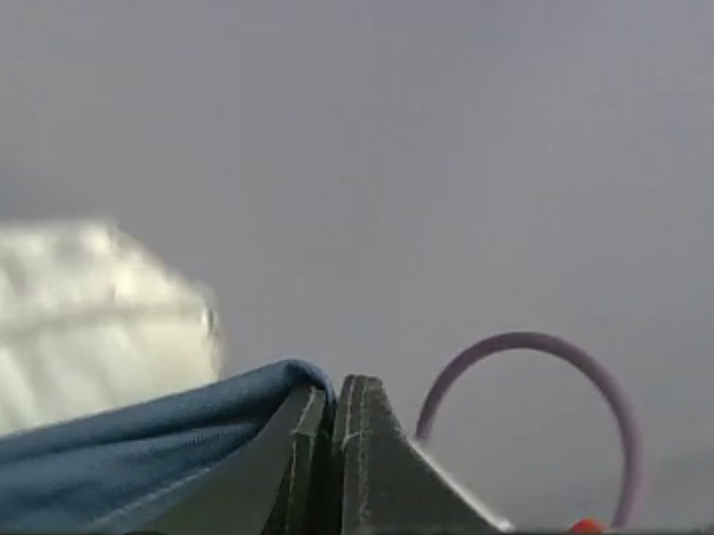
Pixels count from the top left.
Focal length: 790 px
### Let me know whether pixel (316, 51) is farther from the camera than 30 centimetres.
Yes.

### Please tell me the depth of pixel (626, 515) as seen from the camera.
Roughly 72.7 centimetres.

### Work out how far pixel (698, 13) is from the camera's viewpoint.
Roughly 47.1 centimetres.

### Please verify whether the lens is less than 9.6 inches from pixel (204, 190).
No.

